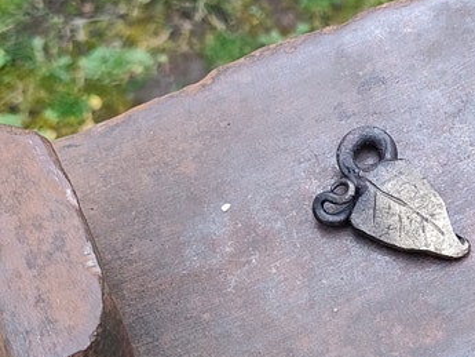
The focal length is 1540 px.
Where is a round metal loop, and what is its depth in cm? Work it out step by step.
Pixel: (364, 144)
Endpoints: (336, 160), (391, 138)
Size in pixels = √((391 − 336)² + (160 − 138)²) = 59 px
True size ≈ 1.6 cm
Distance = focal length × true size / size in pixels = 1540 × 1.6 / 59 = 41.8 cm
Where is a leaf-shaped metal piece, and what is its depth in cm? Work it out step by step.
Pixel: (387, 199)
Endpoints: (338, 160), (461, 257)
Size in pixels = √((461 − 338)² + (257 − 160)²) = 157 px
True size ≈ 4.1 cm
Distance = focal length × true size / size in pixels = 1540 × 4.1 / 157 = 40.2 cm
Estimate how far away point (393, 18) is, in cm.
44.3
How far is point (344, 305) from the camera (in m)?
0.400
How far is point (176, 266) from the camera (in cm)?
40.4
